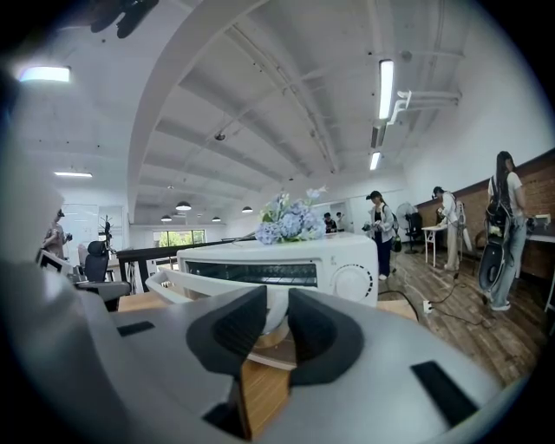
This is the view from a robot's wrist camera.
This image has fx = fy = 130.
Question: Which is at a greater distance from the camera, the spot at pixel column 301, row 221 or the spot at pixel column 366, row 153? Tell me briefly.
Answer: I think the spot at pixel column 366, row 153.

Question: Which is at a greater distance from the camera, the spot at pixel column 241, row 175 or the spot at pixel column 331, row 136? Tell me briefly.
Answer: I think the spot at pixel column 241, row 175.

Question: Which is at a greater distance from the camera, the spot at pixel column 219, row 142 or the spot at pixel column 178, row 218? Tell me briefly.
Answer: I think the spot at pixel column 178, row 218.

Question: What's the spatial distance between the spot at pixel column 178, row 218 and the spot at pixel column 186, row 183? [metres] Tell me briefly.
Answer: Somewhere around 2.19 metres.

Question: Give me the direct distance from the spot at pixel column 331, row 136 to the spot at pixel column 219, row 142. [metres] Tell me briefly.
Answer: It's about 3.26 metres.

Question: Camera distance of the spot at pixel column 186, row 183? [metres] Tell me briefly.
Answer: Maybe 4.96 metres.

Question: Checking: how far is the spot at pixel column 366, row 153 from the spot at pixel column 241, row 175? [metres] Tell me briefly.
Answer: Roughly 5.16 metres.

